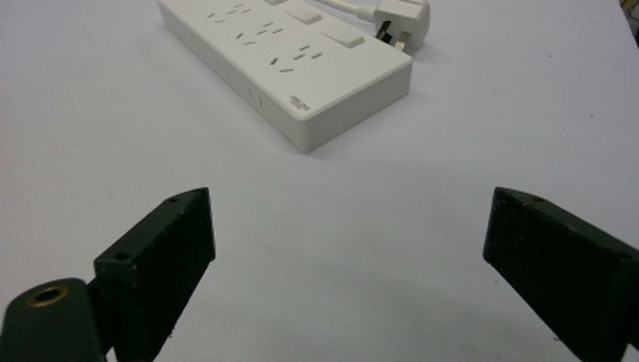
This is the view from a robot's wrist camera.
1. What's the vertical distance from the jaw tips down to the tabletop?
4.2 centimetres
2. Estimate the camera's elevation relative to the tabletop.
13.4 centimetres
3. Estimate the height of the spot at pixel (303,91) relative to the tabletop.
2.4 centimetres
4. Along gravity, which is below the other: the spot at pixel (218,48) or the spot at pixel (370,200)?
The spot at pixel (370,200)
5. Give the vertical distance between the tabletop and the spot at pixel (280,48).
2.4 centimetres
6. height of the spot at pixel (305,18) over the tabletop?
2.6 centimetres
